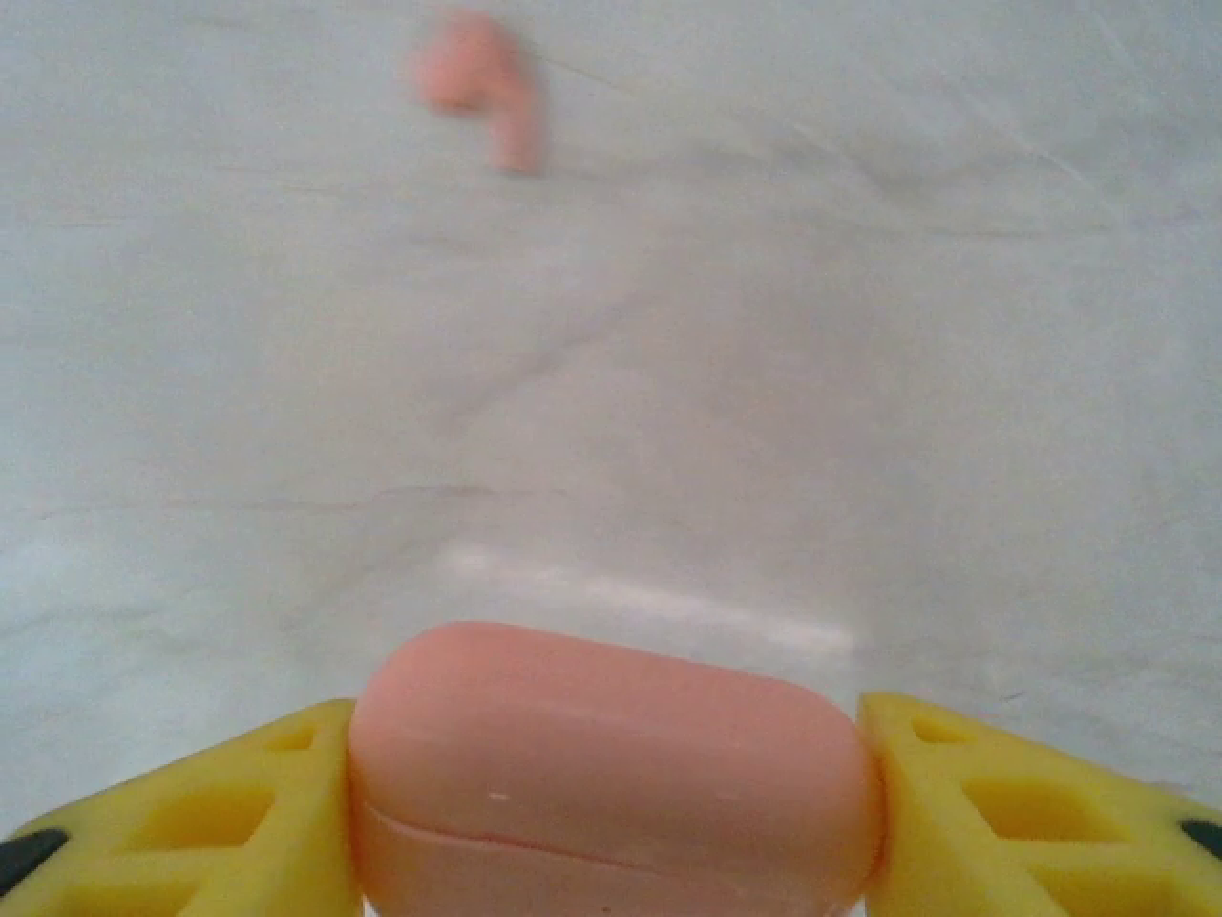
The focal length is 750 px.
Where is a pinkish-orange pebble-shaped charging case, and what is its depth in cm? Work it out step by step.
Pixel: (545, 774)
Endpoints: (352, 769), (873, 769)
Size in the image = 873 − 352 = 521 px
Physical size ≈ 5.0 cm
Depth = focal length × physical size ÷ size in the image = 750 × 5.0 ÷ 521 = 7.2 cm
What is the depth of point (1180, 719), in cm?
16.4
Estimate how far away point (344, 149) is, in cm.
17.4
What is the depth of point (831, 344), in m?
0.159
